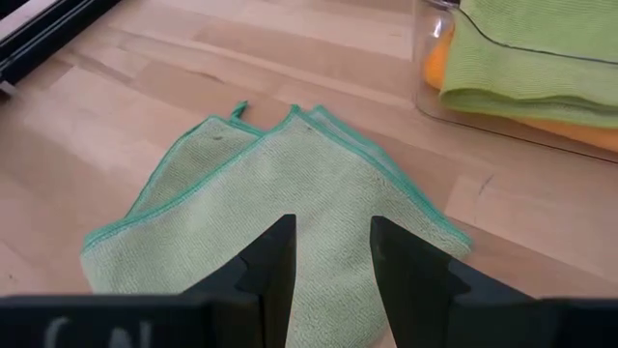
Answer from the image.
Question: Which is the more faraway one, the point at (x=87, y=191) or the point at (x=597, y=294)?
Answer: point at (x=87, y=191)

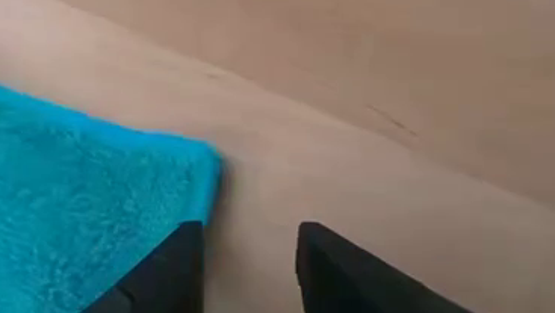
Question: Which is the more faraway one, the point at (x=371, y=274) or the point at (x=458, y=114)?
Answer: point at (x=458, y=114)

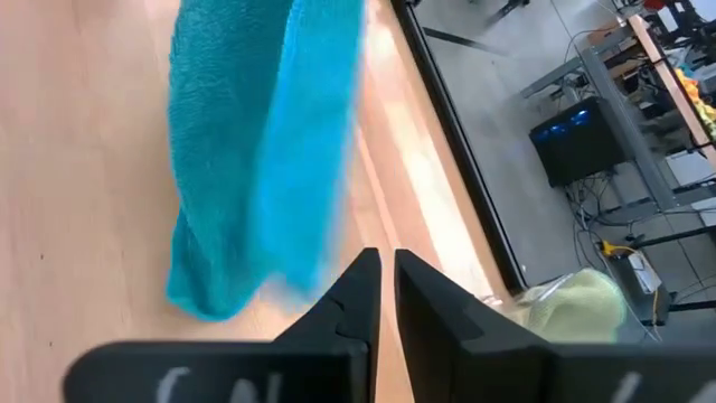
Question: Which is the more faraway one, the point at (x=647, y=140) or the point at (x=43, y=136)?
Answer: point at (x=647, y=140)

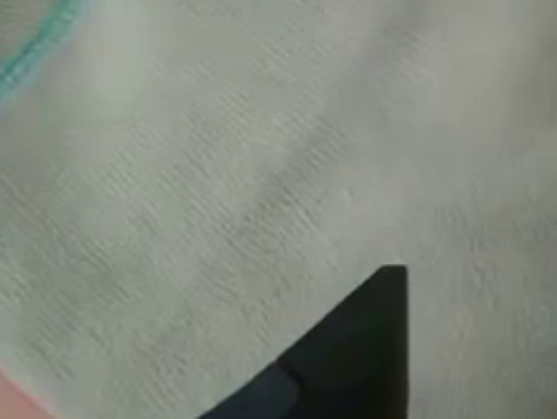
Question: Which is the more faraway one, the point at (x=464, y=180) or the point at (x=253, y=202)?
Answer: point at (x=253, y=202)

